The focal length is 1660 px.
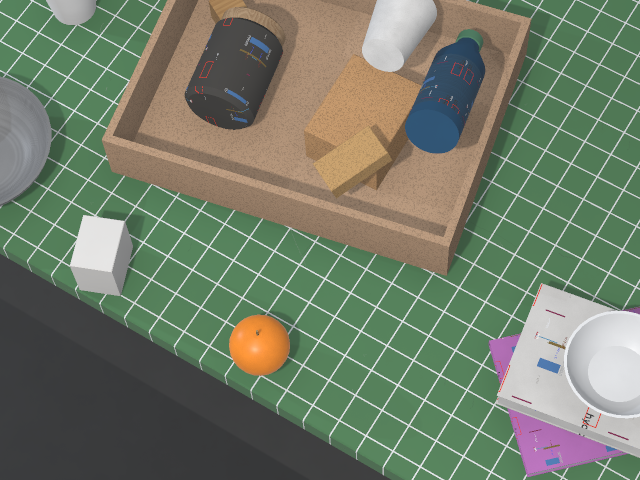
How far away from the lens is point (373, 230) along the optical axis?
69.98 inches

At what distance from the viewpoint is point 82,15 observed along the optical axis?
1.956 metres

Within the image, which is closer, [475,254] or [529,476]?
[529,476]

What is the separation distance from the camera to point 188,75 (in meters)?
1.933

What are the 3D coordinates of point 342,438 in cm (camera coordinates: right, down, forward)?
(2.4, 20.9, 174.0)

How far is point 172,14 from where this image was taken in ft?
6.224

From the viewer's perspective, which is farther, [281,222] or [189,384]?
[189,384]

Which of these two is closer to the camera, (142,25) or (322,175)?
(322,175)

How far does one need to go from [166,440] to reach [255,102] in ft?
3.044

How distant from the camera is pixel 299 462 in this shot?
260.8cm

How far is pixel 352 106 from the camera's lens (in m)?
1.836

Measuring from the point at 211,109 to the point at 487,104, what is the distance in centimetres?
31.7

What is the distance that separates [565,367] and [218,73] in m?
0.502

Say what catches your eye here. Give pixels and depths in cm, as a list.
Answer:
- bottle (447, 95): 176.8 cm
- box (101, 255): 176.8 cm

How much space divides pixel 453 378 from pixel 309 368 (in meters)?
0.154

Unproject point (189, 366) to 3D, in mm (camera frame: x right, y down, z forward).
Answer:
(-211, 205, 2684)

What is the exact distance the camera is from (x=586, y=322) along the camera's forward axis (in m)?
1.712

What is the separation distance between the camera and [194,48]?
1.949 meters
